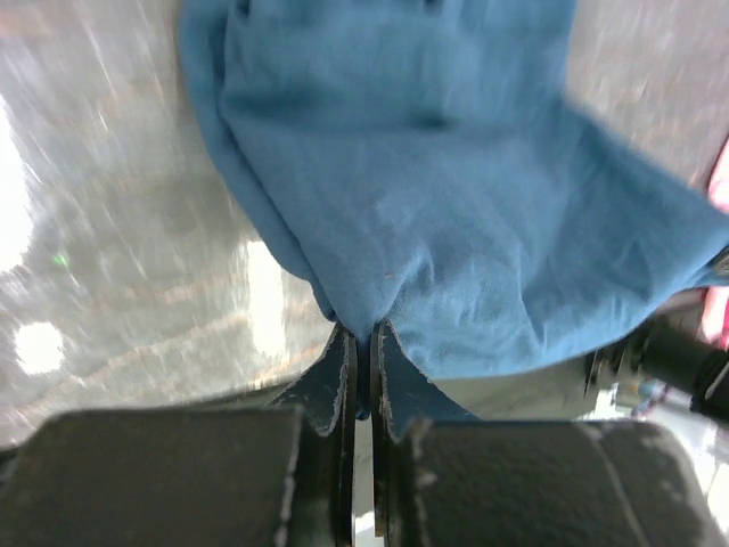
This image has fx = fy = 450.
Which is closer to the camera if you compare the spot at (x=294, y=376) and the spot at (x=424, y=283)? The spot at (x=424, y=283)
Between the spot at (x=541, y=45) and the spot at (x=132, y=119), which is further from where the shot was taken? The spot at (x=541, y=45)
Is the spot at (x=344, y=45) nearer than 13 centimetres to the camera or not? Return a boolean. False
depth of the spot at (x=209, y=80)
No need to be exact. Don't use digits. Twenty centimetres
